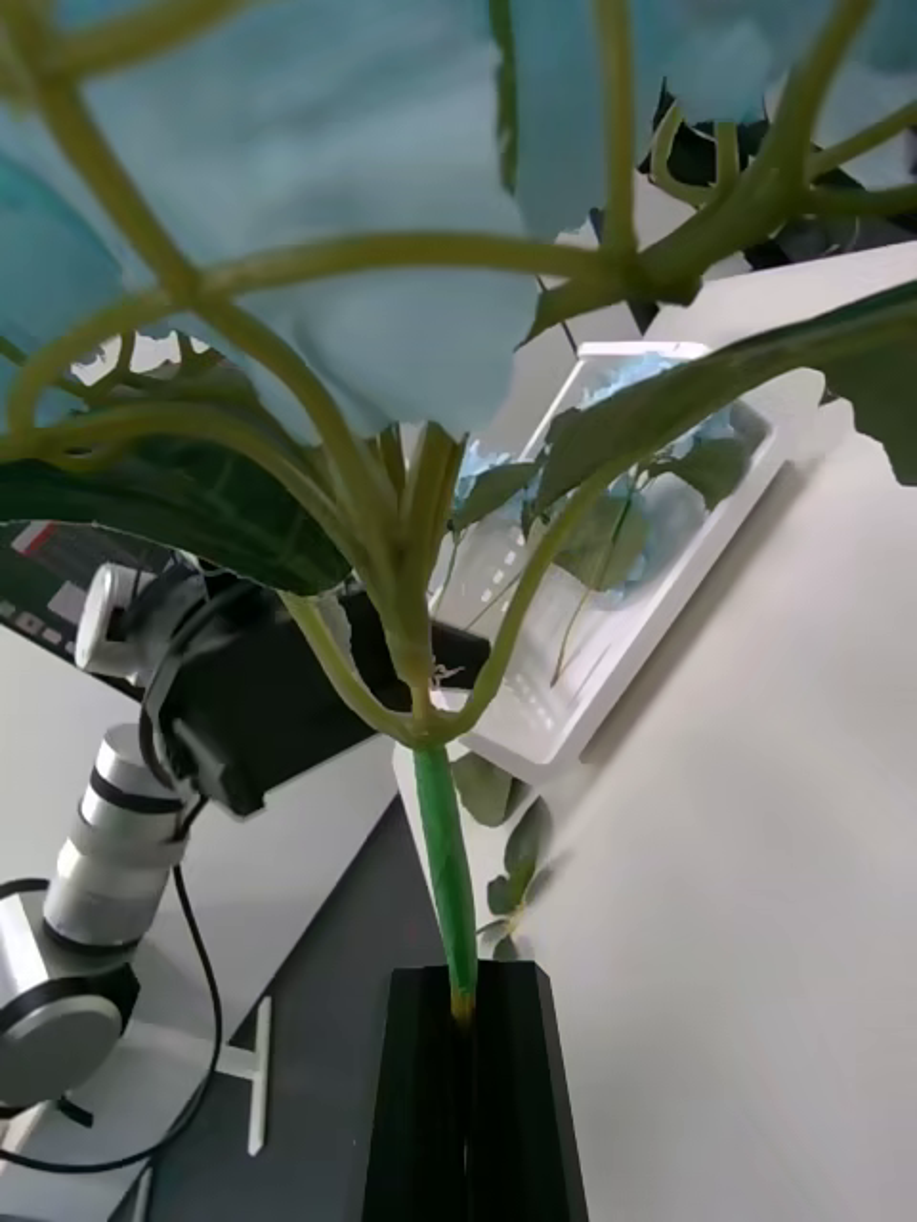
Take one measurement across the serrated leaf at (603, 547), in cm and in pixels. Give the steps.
True span ≈ 9.0 cm
Opposite edges: (581, 580), (635, 504)
Span in pixels = √((635 - 581)² + (580 - 504)²) = 93 px
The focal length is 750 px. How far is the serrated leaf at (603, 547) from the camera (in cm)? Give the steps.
Distance from the camera = focal length × true span / span in pixels = 750 × 9.0 / 93 = 72.6 cm
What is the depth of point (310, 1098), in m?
2.187
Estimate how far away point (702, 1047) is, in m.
0.423
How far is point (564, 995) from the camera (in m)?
0.536
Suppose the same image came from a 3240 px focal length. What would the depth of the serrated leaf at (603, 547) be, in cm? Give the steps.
Distance from the camera = focal length × true span / span in pixels = 3240 × 9.0 / 93 = 313.5 cm
